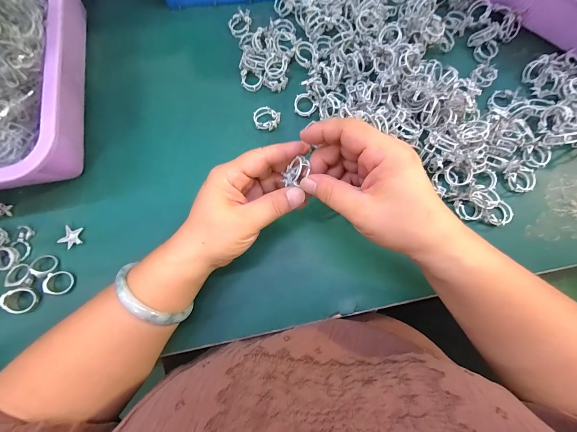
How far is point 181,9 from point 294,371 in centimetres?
44.7

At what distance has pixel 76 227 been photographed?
0.992 feet

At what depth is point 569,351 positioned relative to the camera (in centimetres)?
17.9

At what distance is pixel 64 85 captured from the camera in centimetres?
27.2

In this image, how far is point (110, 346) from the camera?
215 mm

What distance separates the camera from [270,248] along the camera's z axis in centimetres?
29.4

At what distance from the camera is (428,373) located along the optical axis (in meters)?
0.181

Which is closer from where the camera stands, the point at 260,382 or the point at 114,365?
the point at 260,382

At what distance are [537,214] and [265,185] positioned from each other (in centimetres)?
28.4

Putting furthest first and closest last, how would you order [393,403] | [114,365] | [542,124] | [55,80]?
[542,124]
[55,80]
[114,365]
[393,403]

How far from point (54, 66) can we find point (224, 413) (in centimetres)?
32.1

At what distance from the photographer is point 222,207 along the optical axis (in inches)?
8.41

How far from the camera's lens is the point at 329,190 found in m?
0.203

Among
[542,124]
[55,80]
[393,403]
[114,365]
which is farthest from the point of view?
[542,124]

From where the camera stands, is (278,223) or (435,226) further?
(278,223)

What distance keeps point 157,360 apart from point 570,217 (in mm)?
435

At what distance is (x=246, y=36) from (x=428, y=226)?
0.321 metres

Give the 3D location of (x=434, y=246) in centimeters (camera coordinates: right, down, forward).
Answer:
(9.6, 2.0, 18.0)

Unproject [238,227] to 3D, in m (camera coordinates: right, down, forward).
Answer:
(-0.038, 0.009, 0.214)

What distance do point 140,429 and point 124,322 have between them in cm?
8.0

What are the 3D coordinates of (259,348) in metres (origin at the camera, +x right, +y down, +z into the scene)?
(-0.021, 0.096, 0.204)

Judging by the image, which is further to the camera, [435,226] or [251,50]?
[251,50]

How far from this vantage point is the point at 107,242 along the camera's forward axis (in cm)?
30.7
